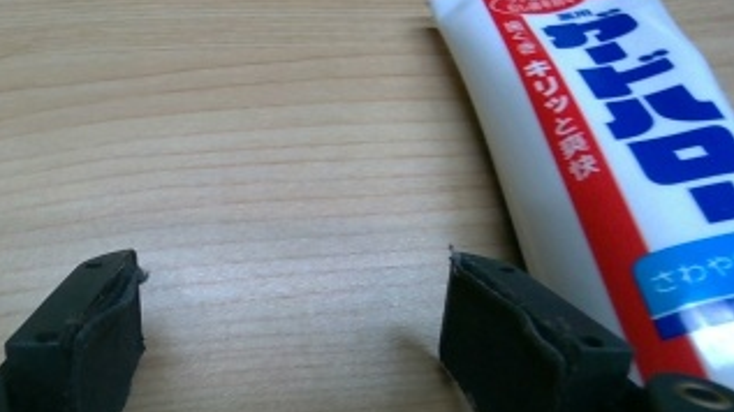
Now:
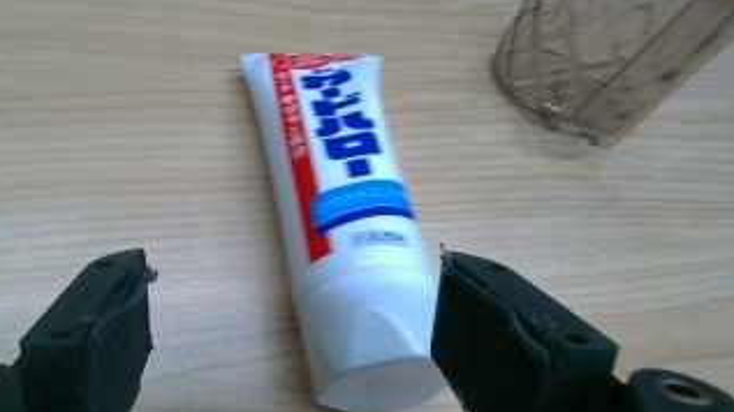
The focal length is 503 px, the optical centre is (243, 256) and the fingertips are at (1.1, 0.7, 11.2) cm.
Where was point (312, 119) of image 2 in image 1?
[591, 103]
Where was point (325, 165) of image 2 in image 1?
[649, 195]
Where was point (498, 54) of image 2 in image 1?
out of view
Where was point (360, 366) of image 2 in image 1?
out of view
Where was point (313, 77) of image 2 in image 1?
[565, 26]
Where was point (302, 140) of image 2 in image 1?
[584, 143]
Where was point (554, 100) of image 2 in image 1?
out of view
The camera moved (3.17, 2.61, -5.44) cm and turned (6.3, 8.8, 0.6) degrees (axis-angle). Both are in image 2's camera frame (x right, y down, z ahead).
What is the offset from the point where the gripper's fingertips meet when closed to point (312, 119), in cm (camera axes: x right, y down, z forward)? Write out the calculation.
Match in image 1: (591, 103)
Lens distortion: small
Without the rotation = (591, 103) rotated by (-6.3, -8.8, -0.6) degrees = (479, 169)
Disparity in x = 479 - 312 = 167 px
Pixels from centre = 479 - 243 = 236 px
Depth = (focal length × move right - pixels from centre × move ahead) / disparity = (503 × 3.17 - 236 × (-5.44)) / 167 = (1594.51 - (-1283.84)) / 167 = 2878.35 / 167 = 17.2 cm
Right of the camera = (x - centre x) × depth / focal length = (312 - 243) × 17.2 / 503 = 2.4 cm
Down from the camera = (y - centre y) × depth / focal length = (119 - 256) × 17.2 / 503 = -4.7 cm
From the fingertips = (right, down, depth) - fingertips = (2.4, -4.7, 17.2) - (1.1, 0.7, 11.2) = (1.3, -5.4, 6.0) cm
Is that point where the fingertips would close? no
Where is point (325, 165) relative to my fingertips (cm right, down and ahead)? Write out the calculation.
Match in image 1: (649, 195)
Lens distortion: small
Without the rotation = (649, 195) rotated by (-6.3, -8.8, -0.6) degrees = (532, 251)
Disparity in x = 532 - 325 = 207 px
Pixels from centre = 532 - 243 = 289 px
Depth = (focal length × move right - pixels from centre × move ahead) / disparity = (503 × 3.17 - 289 × (-5.44)) / 207 = (1594.51 - (-1572.16)) / 207 = 3166.67 / 207 = 15.3 cm
Right of the camera = (x - centre x) × depth / focal length = (325 - 243) × 15.3 / 503 = 2.5 cm
Down from the camera = (y - centre y) × depth / focal length = (165 - 256) × 15.3 / 503 = -2.8 cm
From the fingertips = (right, down, depth) - fingertips = (2.5, -2.8, 15.3) - (1.1, 0.7, 11.2) = (1.4, -3.5, 4.1) cm
Is that point where the fingertips would close? no
